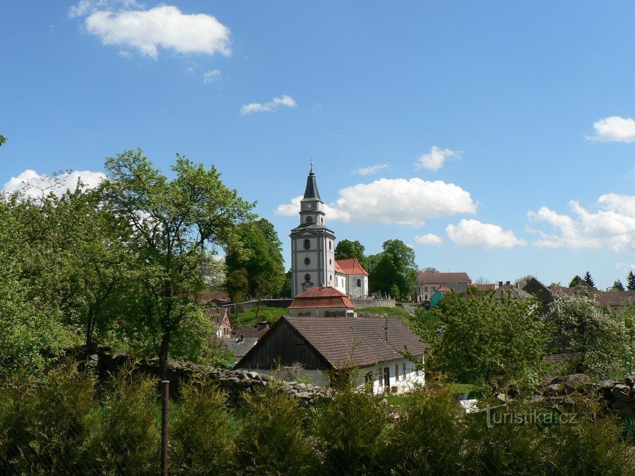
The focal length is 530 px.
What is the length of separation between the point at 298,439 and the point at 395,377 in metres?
23.7

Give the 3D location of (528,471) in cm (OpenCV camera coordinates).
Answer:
(174, 193, 442)

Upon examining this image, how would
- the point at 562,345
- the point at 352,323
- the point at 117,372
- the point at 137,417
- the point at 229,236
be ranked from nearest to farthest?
the point at 137,417, the point at 117,372, the point at 229,236, the point at 562,345, the point at 352,323

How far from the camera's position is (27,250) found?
18750 millimetres

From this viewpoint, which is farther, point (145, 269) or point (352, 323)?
point (352, 323)

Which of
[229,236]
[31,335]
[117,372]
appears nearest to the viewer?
[31,335]

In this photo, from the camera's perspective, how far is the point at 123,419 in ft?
19.4

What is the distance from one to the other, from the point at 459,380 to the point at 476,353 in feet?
4.59

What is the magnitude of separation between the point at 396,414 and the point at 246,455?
1.54m

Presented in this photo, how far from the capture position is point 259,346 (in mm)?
24734

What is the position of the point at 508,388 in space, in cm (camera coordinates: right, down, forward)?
(172, 136, 482)

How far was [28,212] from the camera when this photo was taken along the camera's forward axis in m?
22.9

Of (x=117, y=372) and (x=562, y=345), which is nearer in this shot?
(x=117, y=372)

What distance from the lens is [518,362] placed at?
16000 mm

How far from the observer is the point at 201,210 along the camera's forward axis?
19422 millimetres

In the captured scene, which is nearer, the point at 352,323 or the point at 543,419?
the point at 543,419

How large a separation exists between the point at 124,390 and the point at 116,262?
45.1 ft

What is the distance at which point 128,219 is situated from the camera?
1952cm

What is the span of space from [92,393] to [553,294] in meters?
23.6

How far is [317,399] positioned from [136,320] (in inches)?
600

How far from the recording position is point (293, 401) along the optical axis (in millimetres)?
5430

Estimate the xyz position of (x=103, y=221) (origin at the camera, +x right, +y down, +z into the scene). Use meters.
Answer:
(-8.63, -0.67, 21.62)

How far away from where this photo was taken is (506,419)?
4.54m
